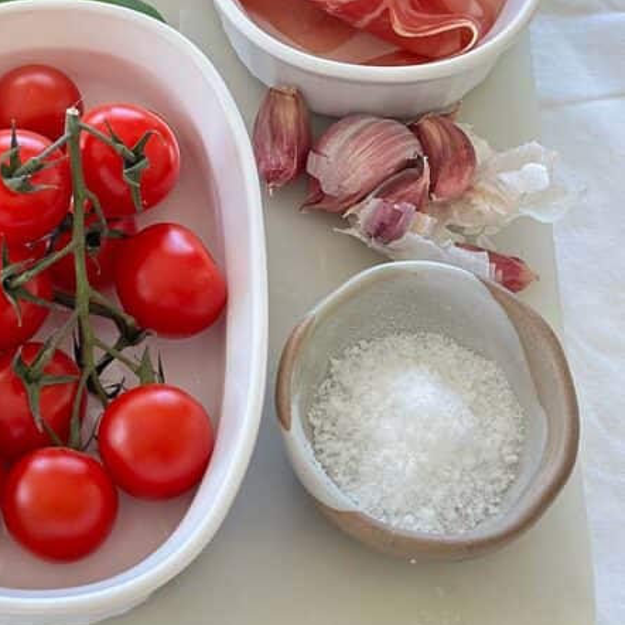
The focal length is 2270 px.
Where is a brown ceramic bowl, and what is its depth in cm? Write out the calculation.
Location: (468, 328)
Endpoints: (316, 308), (564, 481)
Apparent span = sqrt((564 - 316)^2 + (481 - 308)^2) = 302 px
Physical span: about 9.2 cm
Depth = focal length * physical span / apparent span = 2270 * 9.2 / 302 = 69.2 cm
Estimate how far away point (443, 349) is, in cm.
69.0
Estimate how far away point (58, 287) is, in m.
0.714
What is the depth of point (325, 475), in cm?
66.5
